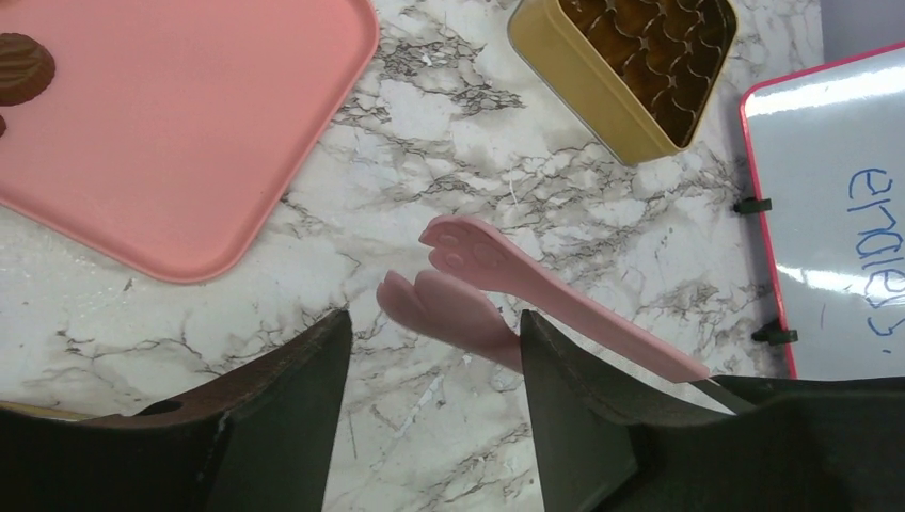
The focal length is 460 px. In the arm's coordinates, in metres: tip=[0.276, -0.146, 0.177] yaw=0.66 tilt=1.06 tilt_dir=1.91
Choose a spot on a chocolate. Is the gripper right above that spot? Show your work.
Chocolate: pixel (27, 59)
Where the gripper would land: (433, 319)
Offset right in the image ≈ -0.143 m
Offset up in the image ≈ 0.120 m
Image right, in the arm's axes = (cos(yaw), sin(yaw)) = (cos(0.66), sin(0.66)) = (0.790, 0.613)
Image up, in the arm's axes = (-sin(yaw), cos(yaw)) = (-0.613, 0.790)
Move = offset right * image right + offset up * image up = -0.143 * (0.790, 0.613) + 0.120 * (-0.613, 0.790) = (-0.187, 0.007) m
Goal = tip + move = (0.276, -0.146) + (-0.187, 0.007) = (0.089, -0.139) m
Length of the move = sqrt((-0.187)^2 + 0.007^2) = 0.187 m
Lined up (within 0.02 m)? 0.187 >= 0.02, so no
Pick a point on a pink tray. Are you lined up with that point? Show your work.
Pink tray: pixel (155, 149)
Where the gripper would land: (433, 319)
Offset right in the image ≈ -0.092 m
Offset up in the image ≈ 0.089 m
Image right, in the arm's axes = (cos(yaw), sin(yaw)) = (cos(0.66), sin(0.66)) = (0.790, 0.613)
Image up, in the arm's axes = (-sin(yaw), cos(yaw)) = (-0.613, 0.790)
Move = offset right * image right + offset up * image up = -0.092 * (0.790, 0.613) + 0.089 * (-0.613, 0.790) = (-0.127, 0.014) m
Goal = tip + move = (0.276, -0.146) + (-0.127, 0.014) = (0.149, -0.132) m
Length of the move = sqrt((-0.127)^2 + 0.014^2) = 0.128 m
Lined up (within 0.02 m)? 0.128 >= 0.02, so no
